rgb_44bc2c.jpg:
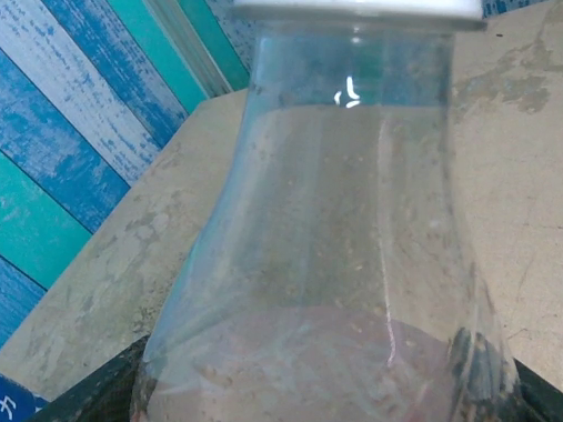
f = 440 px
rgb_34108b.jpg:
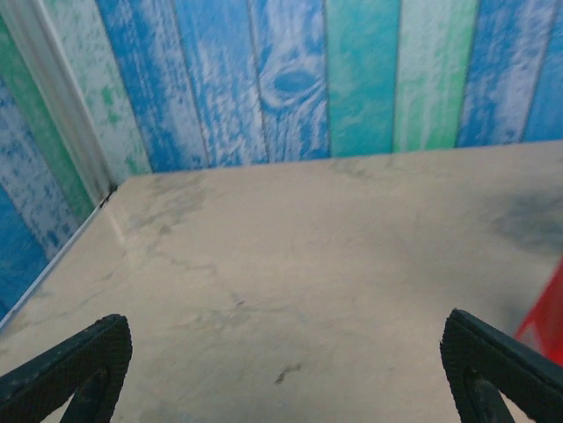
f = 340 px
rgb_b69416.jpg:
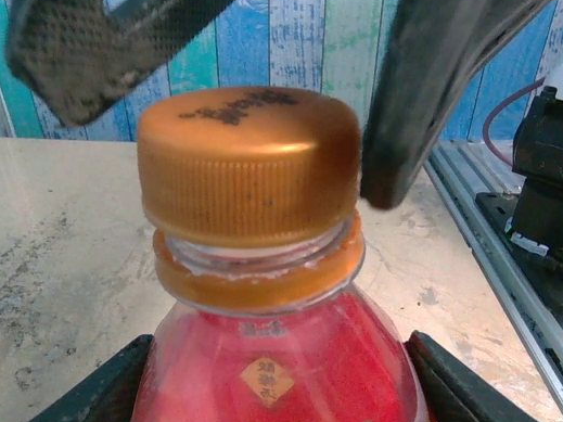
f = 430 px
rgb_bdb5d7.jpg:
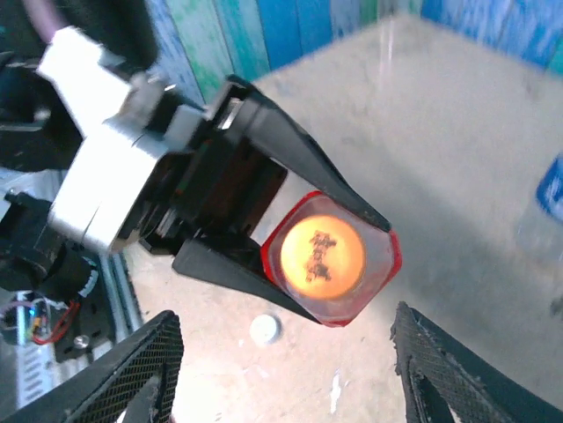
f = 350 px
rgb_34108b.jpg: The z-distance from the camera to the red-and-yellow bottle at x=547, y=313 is 20.3 cm.
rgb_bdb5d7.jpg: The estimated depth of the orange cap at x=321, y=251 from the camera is 11.5 cm.
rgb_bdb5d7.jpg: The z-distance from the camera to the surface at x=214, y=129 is 16.9 cm.
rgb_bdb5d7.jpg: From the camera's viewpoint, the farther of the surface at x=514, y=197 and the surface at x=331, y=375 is the surface at x=514, y=197.
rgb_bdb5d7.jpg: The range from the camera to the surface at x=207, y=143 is 16.8 cm.
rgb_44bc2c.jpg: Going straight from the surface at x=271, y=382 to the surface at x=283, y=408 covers 0.4 cm.
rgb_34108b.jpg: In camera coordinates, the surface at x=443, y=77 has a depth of 46.7 cm.
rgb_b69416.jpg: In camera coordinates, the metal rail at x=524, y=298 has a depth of 36.4 cm.
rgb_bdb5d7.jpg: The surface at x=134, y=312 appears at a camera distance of 42.5 cm.
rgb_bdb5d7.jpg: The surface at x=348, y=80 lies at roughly 62.7 cm from the camera.
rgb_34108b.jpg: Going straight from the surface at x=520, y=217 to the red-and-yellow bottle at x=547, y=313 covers 18.8 cm.
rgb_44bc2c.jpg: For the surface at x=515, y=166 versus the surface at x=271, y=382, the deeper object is the surface at x=515, y=166.
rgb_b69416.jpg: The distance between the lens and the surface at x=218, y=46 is 64.4 cm.
